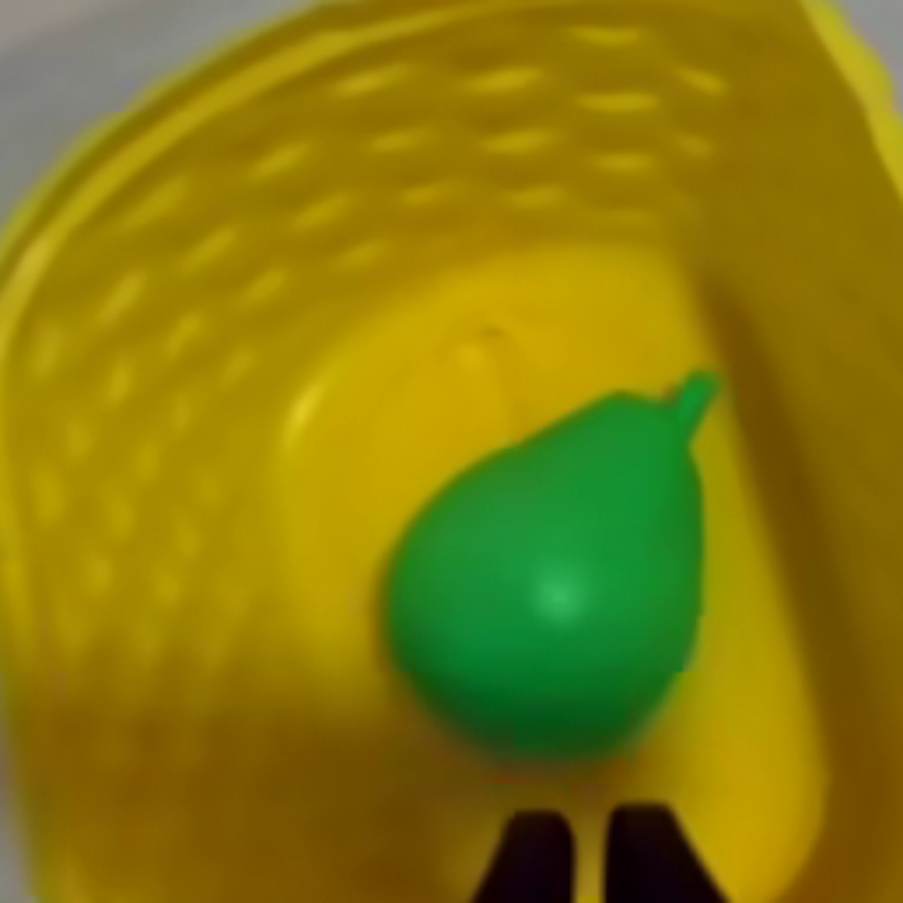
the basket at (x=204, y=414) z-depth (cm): 33.4
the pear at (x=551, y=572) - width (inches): 2.7
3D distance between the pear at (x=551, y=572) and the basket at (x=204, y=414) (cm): 10.8
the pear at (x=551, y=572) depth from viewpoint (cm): 28.6
